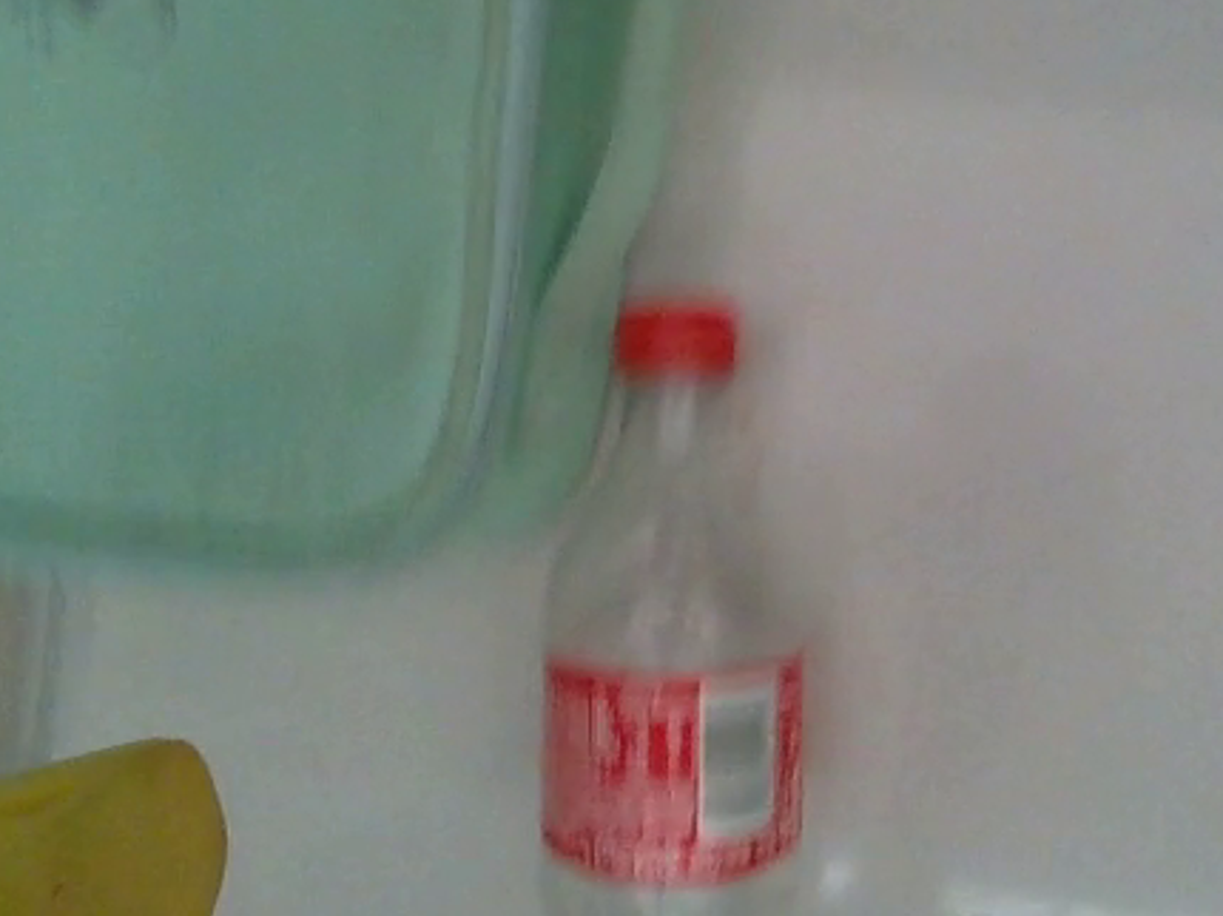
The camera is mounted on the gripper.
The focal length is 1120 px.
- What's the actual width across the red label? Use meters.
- Roughly 0.058 m
